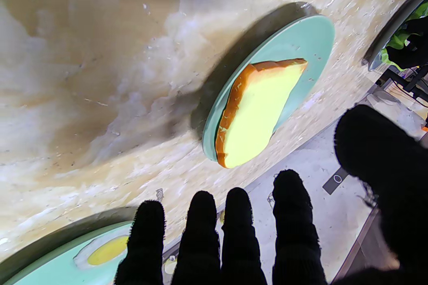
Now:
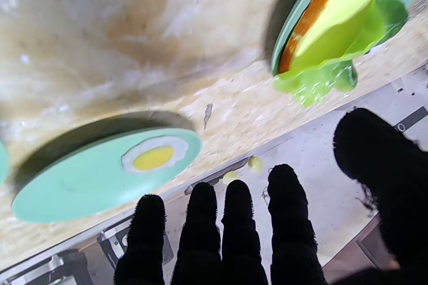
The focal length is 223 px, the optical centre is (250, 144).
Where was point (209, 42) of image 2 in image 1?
[142, 152]
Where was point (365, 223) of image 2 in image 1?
[343, 258]
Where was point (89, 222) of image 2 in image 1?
out of view
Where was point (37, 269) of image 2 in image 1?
out of view
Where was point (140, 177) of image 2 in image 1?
[99, 270]
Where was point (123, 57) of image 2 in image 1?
[57, 188]
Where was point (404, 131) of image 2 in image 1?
hidden
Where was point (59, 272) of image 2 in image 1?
out of view
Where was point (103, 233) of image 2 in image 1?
out of view
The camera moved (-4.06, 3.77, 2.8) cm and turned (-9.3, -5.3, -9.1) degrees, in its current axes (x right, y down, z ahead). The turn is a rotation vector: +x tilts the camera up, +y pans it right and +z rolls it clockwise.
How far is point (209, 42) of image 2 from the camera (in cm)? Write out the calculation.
Same point in image 1: (142, 152)
Lens distortion: small
Without the rotation = (142, 152) rotated by (9.3, 5.3, 9.1) degrees = (168, 101)
Parallax in y = 101 − 42 = 59 px
Pixels from centre = 101 − 144 = -43 px
Depth = (focal length × move down − pixels from centre × move ahead) / parallax = (223 × 3.77 − (-43) × 2.8) / 59 = (840.71 − (-120.4)) / 59 = 961.11 / 59 = 16.3 cm
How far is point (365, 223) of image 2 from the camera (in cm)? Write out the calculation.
Same point in image 1: (343, 258)
Lens distortion: small
Without the rotation = (343, 258) rotated by (9.3, 5.3, 9.1) degrees = (344, 233)
Parallax in x = 344 − 365 = -21 px
Pixels from centre = 344 − 250 = 94 px
Depth = (focal length × move right − pixels from centre × move ahead) / parallax = (223 × (-4.06) − 94 × 2.8) / (-21) = (-905.38 − 263.2) / (-21) = -1168.58 / (-21) = 55.6 cm
